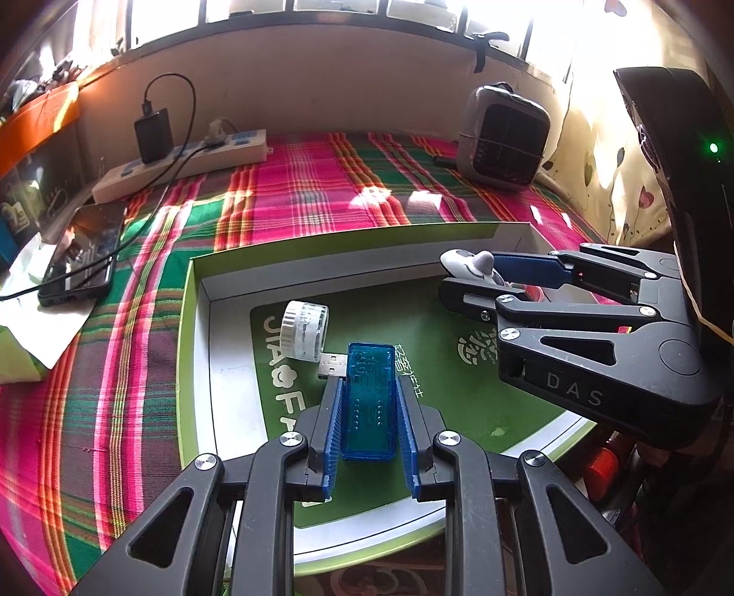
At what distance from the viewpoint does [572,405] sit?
0.065 m

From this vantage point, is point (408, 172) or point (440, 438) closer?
point (440, 438)

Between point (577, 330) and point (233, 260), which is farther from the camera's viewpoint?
point (233, 260)

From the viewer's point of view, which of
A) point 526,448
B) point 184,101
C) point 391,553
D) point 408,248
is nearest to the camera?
point 391,553

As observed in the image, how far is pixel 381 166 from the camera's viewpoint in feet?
1.016

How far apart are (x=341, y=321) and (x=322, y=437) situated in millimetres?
84

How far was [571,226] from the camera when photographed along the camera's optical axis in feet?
0.992

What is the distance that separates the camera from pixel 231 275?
0.145 m

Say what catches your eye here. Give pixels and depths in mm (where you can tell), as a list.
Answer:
- dark green floor (405, 321): 161 mm
- translucent blue usb stick (370, 399): 113 mm
- small clear-and-white round cap (304, 330)

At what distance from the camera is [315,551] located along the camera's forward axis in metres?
0.081

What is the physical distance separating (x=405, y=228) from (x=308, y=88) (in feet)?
1.162

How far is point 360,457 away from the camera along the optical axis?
10.1cm

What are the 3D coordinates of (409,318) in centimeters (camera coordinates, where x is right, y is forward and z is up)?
(2.5, 16.2, -0.4)

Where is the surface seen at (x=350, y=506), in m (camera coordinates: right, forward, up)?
(-0.006, 0.096, -0.080)

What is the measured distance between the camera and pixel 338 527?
0.089m

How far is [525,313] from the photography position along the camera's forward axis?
94 mm

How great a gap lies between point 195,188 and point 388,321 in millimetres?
257

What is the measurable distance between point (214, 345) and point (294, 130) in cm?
39.4
